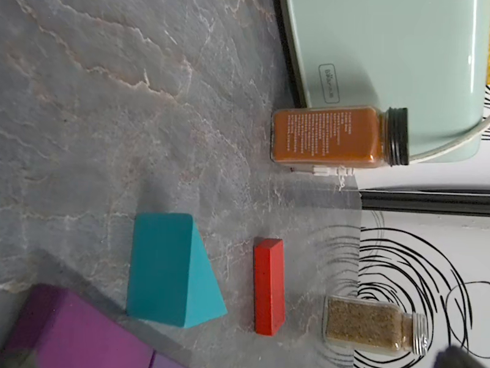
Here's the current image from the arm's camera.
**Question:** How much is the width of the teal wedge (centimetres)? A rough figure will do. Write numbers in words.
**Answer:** Four centimetres

